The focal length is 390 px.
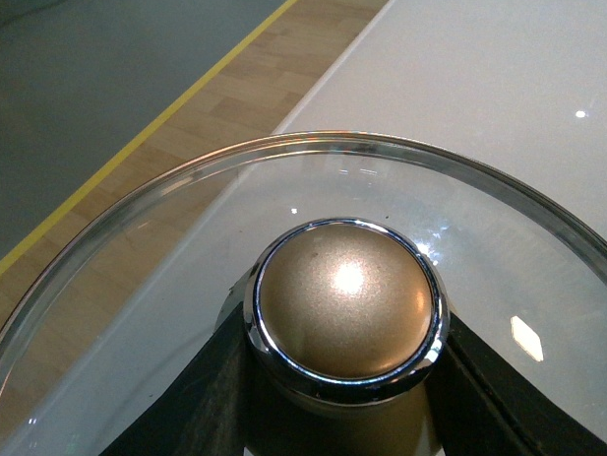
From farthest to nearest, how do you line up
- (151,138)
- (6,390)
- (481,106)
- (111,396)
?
(151,138) → (481,106) → (111,396) → (6,390)

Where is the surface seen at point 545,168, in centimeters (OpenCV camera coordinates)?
(17.4, -4.2, 28.1)

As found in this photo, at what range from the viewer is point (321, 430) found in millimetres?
78

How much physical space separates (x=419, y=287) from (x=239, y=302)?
0.041 m

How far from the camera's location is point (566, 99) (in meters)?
0.321

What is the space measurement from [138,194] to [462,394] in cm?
15.0

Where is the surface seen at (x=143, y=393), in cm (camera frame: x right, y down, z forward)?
(-9.0, 9.3, 21.8)

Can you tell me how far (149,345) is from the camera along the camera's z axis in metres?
0.236

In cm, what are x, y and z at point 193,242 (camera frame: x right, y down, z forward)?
(-7.6, 1.0, 27.2)

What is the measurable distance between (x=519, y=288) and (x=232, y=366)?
17.9 cm

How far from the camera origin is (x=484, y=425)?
6.9 cm

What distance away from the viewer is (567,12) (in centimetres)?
39.1

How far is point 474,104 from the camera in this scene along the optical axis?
33.0 centimetres

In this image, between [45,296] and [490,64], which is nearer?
[45,296]

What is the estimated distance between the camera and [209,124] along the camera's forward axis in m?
1.601

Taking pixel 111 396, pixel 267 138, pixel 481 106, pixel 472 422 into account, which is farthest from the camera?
pixel 481 106

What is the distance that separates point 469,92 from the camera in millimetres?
340

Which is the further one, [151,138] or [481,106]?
[151,138]

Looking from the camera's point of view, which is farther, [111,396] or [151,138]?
[151,138]

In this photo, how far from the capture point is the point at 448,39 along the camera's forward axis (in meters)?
0.389

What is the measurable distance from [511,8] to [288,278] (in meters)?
0.460

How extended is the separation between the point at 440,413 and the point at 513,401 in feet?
0.074

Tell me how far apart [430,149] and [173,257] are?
18.0cm
